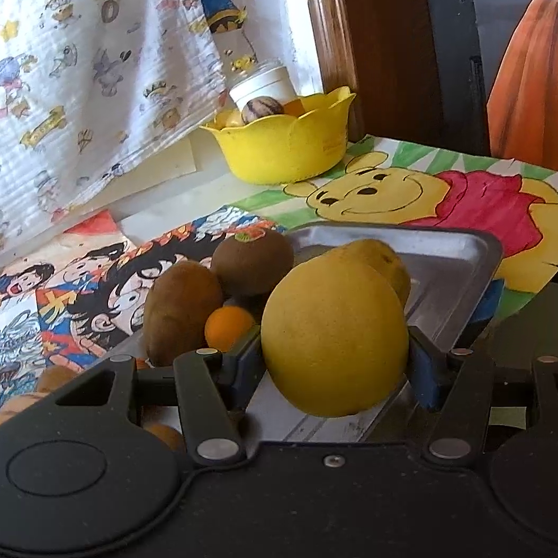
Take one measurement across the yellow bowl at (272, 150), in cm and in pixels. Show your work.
True size ≈ 16.2 cm
Opposite edges: (223, 154), (346, 128)
Size in the image = √((346 − 223)² + (154 − 128)²) = 126 px
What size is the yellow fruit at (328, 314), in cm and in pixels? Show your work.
True size ≈ 5.1 cm
Opposite edges: (316, 258), (351, 414)
Size in the image = √((351 − 316)² + (414 − 258)²) = 160 px
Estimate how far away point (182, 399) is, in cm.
7.1
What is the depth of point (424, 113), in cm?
69.9
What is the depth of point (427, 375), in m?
0.10
